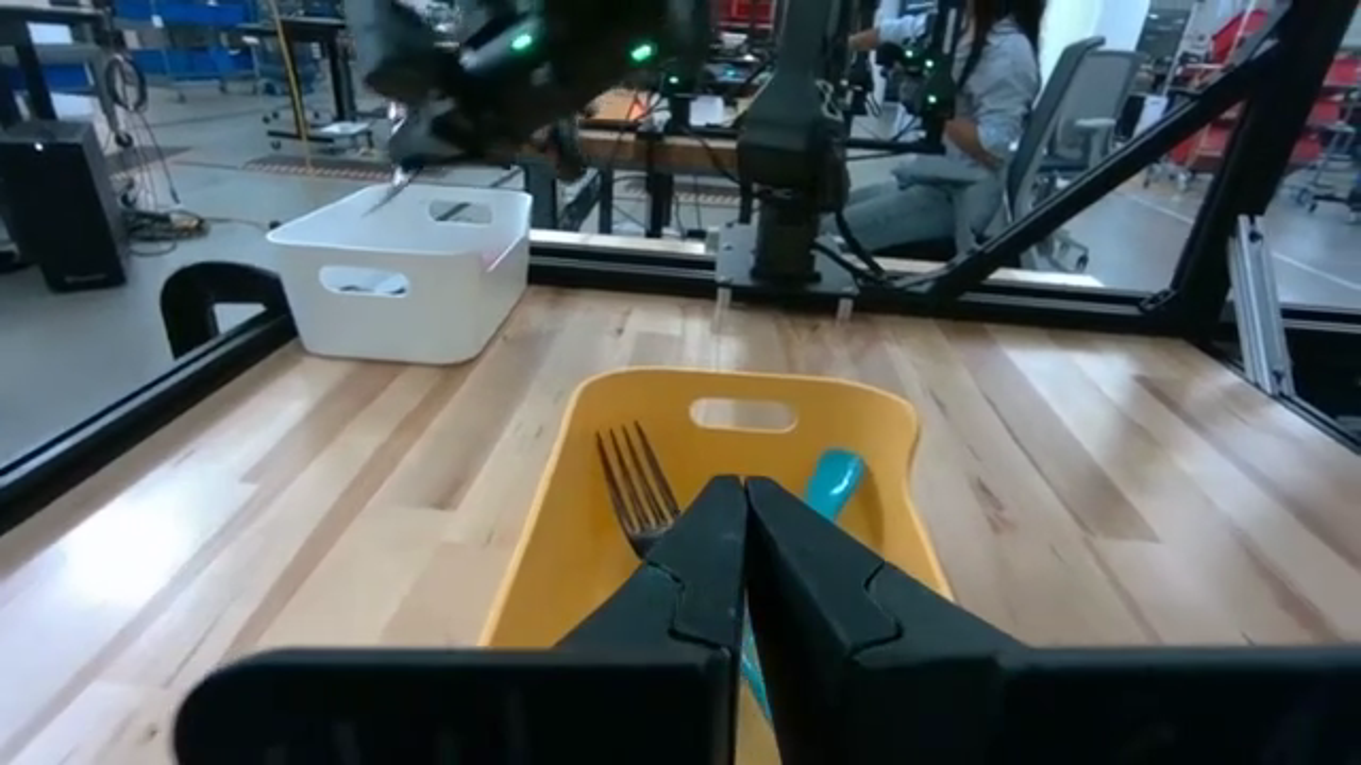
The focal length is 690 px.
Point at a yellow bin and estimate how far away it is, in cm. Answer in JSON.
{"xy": [575, 562], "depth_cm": 26.0}
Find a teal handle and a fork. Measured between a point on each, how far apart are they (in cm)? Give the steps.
Teal handle: at (838, 470), depth ≈ 31.3 cm
Fork: at (645, 506), depth ≈ 30.2 cm
Difference in the image plane ≈ 8.8 cm
Depth difference = 31.3 − 30.2 = 1.1 cm
Straight-line distance = √(difference in the image plane² + depth difference²) = √(8.8² + 1.1²) = 8.9 cm
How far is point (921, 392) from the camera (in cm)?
48.6
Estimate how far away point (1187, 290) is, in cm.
59.1
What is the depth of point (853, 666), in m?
0.059
